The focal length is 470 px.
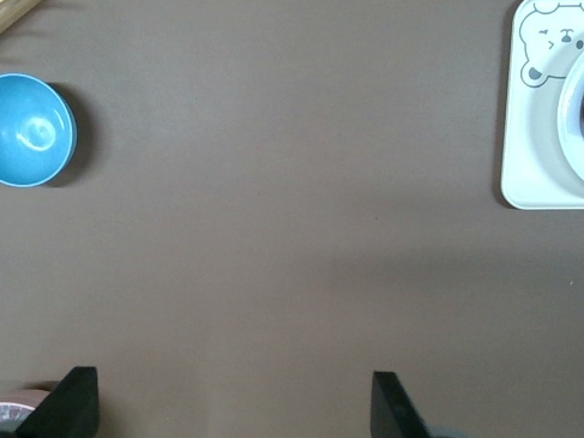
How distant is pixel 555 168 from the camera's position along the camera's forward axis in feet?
2.031

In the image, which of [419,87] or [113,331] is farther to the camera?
[113,331]

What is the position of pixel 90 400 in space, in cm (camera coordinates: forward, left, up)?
(14.2, 6.3, -5.7)

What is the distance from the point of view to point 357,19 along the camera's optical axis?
583 millimetres

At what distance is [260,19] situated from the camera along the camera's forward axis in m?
0.579

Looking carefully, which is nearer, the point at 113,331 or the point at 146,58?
the point at 146,58

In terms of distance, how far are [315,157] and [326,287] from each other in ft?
0.576

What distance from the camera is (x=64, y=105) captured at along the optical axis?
0.542 metres

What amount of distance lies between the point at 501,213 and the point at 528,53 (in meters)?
0.202

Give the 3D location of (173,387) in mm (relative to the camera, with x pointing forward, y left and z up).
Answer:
(653, 170, -240)

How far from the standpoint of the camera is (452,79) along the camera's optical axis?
0.598 meters

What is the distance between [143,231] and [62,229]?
11.1cm

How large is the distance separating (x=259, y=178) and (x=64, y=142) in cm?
25.4

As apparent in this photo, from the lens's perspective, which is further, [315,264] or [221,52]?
[315,264]

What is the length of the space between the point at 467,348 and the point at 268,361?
27.7 centimetres

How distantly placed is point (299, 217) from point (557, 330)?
1.274 ft

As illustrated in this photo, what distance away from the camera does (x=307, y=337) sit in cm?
64.7

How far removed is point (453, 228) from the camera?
629 mm

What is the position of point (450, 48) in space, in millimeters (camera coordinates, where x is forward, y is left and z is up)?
(592, -198, 214)

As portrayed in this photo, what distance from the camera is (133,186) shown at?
0.606 m

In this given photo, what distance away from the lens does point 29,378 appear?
2.114 feet
